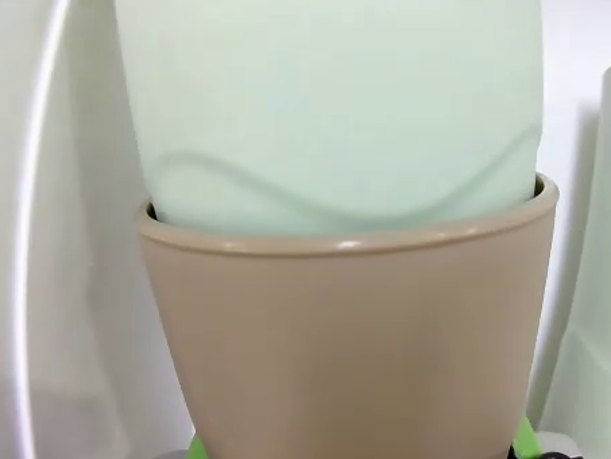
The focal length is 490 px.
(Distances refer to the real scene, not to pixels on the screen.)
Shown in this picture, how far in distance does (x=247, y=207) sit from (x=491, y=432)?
0.059 metres

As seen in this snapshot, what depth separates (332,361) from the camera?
65 millimetres

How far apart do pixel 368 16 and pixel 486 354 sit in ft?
0.168

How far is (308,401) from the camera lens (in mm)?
69

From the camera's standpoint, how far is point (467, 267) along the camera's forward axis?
0.063 meters

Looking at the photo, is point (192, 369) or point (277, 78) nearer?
point (277, 78)

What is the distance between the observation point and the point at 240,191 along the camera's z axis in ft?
0.211

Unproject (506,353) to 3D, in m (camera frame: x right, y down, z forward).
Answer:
(0.033, 0.020, 0.073)

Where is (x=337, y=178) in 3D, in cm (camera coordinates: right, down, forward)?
(0.4, -0.6, 6.1)

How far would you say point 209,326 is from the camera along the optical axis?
0.069 meters

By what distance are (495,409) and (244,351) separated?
0.149ft

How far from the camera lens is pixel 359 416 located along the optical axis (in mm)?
69

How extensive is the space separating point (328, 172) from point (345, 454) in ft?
0.148

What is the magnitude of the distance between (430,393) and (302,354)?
0.82 inches

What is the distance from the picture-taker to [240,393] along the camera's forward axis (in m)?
0.072

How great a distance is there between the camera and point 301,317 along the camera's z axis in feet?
0.208

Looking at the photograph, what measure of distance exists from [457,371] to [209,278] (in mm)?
39

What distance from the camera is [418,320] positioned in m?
0.064

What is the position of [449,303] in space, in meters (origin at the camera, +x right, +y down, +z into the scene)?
(0.020, 0.010, 0.064)
